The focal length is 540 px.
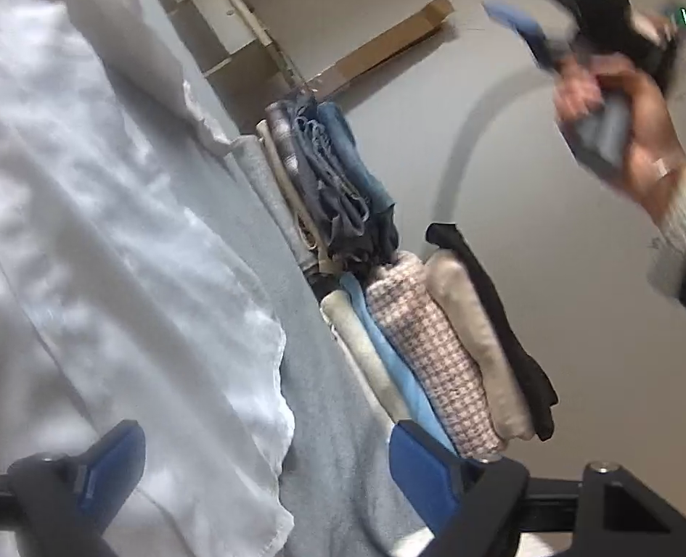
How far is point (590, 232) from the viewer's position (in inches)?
70.90

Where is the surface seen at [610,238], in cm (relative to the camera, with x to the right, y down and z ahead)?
(97.7, -14.9, 179.0)

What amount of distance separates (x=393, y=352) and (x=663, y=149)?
425 millimetres

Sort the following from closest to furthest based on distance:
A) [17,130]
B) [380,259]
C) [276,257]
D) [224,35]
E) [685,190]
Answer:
1. [17,130]
2. [685,190]
3. [276,257]
4. [380,259]
5. [224,35]

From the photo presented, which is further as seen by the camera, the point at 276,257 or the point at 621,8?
the point at 276,257

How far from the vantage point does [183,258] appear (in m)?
0.331

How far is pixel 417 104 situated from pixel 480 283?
1.410 metres

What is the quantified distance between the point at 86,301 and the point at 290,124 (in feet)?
1.898

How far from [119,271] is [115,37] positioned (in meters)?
0.217

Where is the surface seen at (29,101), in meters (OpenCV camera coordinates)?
(-0.158, -0.094, 0.233)

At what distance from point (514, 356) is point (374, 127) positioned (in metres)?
1.435

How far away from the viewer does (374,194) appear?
70.8 cm

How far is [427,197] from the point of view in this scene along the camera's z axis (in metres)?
1.884

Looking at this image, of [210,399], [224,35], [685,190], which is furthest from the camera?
[224,35]

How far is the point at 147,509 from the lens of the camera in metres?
0.167

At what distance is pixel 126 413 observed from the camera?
186mm

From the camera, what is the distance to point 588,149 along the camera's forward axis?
0.335m

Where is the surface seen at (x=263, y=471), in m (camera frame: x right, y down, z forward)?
(-0.040, 0.101, 0.269)

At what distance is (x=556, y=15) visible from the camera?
1.844 m

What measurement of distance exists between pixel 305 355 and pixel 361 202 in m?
0.272

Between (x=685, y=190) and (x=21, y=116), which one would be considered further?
(x=685, y=190)

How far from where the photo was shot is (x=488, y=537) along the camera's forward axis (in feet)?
0.241

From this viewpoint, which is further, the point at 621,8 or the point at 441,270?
the point at 441,270
